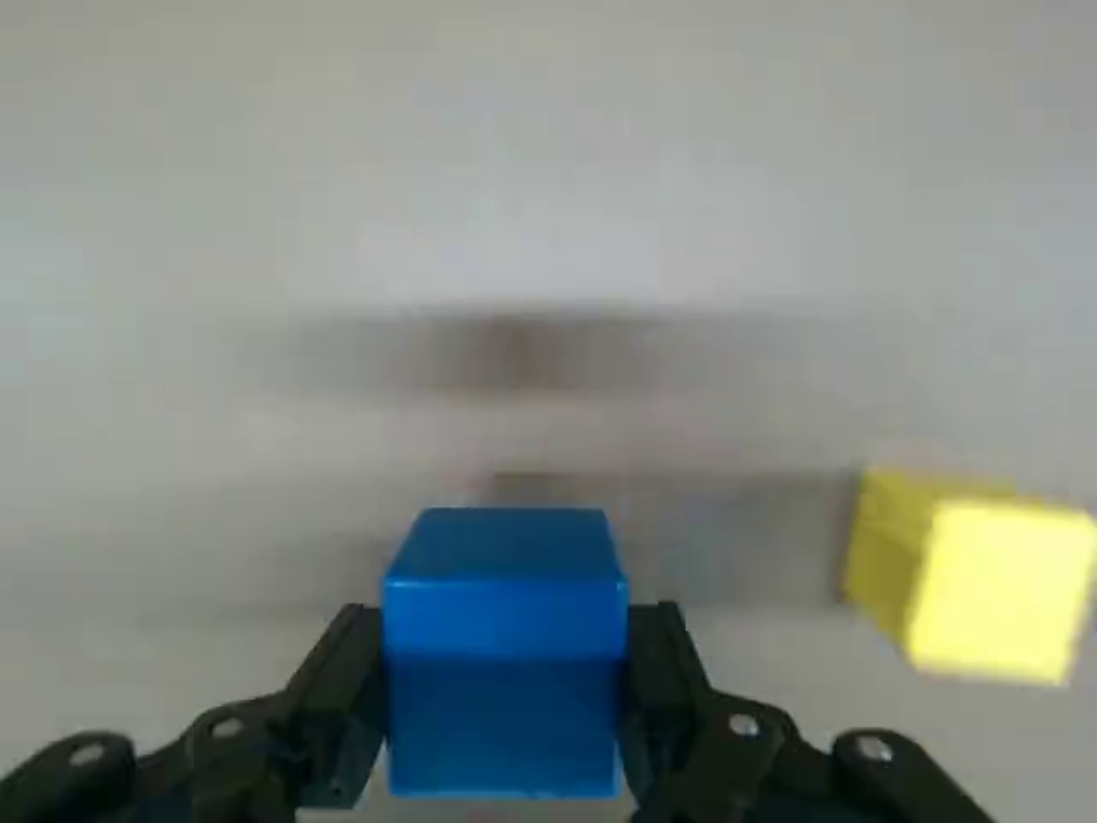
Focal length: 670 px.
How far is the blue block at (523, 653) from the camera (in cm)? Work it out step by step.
Physical span ≈ 4.3 cm
Edges: (384, 653), (624, 653)
Span in pixels = 624 - 384 = 240 px
Distance = focal length · physical span / span in pixels = 670 · 4.3 / 240 = 12.0 cm
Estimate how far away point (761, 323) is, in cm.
23.0
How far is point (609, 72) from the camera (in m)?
0.214
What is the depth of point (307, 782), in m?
0.100
